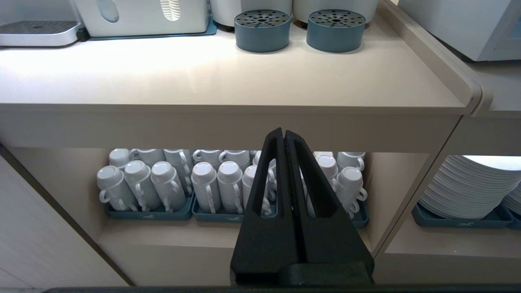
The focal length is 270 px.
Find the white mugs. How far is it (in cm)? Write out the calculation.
Position in the image: (163, 182)
Edge pixels: (156, 191), (180, 180)
Size in the image = √((180 - 156)² + (191 - 180)²) = 26 px
Physical size ≈ 7.4 cm
Distance from the camera = focal length · physical size / size in the image = 270 · 7.4 / 26 = 76.8 cm
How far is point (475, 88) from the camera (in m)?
0.39
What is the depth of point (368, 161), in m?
0.79
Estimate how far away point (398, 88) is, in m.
0.44
